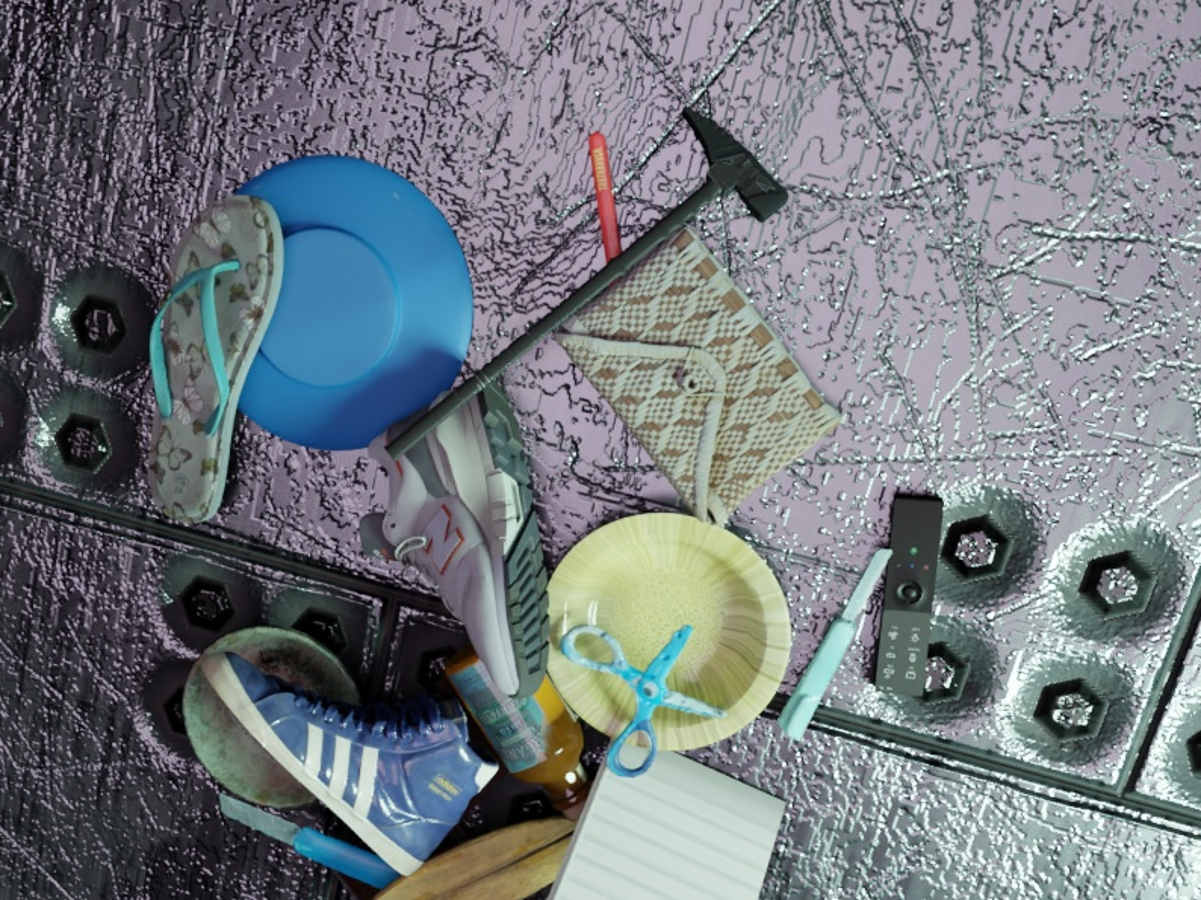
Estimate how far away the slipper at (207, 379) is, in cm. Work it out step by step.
Edge pixels: (248, 195), (161, 510)
Real span parallel to the image plane ~ 25.1 cm
Apparent span = sqrt((248 - 161)**2 + (510 - 195)**2) = 327 px
Focal length ~ 1390 px
Depth = focal length * real span / apparent span = 1390 * 25.1 / 327 = 106.7 cm
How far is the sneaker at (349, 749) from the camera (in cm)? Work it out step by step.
Edge pixels: (206, 654), (430, 856)
Real span parallel to the image plane ~ 22.9 cm
Apparent span = sqrt((430 - 206)**2 + (856 - 654)**2) = 302 px
Depth = focal length * real span / apparent span = 1390 * 22.9 / 302 = 105.4 cm
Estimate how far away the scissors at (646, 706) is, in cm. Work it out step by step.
Edge pixels: (582, 625), (642, 774)
Real span parallel to the image plane ~ 12.1 cm
Apparent span = sqrt((642 - 582)**2 + (774 - 625)**2) = 161 px
Depth = focal length * real span / apparent span = 1390 * 12.1 / 161 = 104.5 cm
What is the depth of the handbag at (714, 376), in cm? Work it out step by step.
Edge pixels: (621, 279), (775, 473)
Real span parallel to the image plane ~ 17.5 cm
Apparent span = sqrt((775 - 621)**2 + (473 - 279)**2) = 248 px
Depth = focal length * real span / apparent span = 1390 * 17.5 / 248 = 98.1 cm
